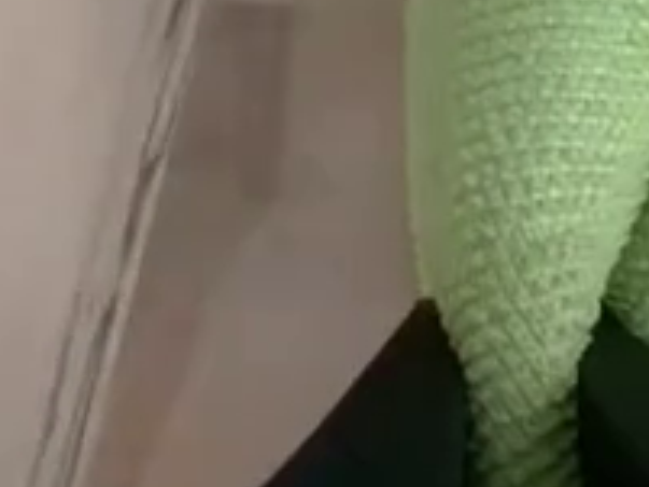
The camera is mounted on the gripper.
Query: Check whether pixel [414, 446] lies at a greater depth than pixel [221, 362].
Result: No
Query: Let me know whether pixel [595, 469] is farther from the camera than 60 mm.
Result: Yes
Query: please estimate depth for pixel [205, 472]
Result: Roughly 103 mm
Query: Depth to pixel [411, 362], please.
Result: Roughly 89 mm
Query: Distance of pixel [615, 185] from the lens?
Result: Roughly 88 mm
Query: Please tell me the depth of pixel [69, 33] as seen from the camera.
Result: Roughly 114 mm
